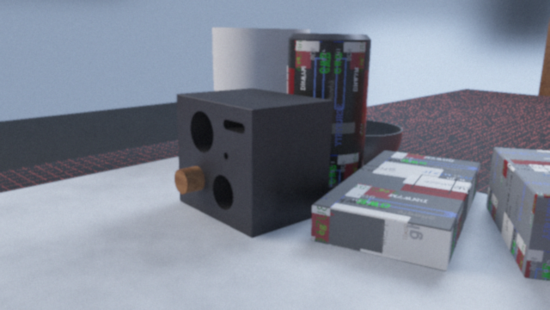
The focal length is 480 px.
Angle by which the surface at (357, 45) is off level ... 90°
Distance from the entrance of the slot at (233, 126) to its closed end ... 1.3 centimeters
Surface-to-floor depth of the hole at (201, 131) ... 1.5 centimeters
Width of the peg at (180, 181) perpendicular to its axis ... 1.7 centimeters
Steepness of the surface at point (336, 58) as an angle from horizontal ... 90°
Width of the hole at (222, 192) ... 2.3 centimeters
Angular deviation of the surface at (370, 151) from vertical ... 15°
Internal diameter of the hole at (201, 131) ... 2.8 centimeters
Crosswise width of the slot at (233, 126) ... 0.6 centimeters
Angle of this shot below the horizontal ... 14°
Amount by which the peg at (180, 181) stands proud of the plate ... 1.4 centimeters
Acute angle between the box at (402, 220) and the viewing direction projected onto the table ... 27°
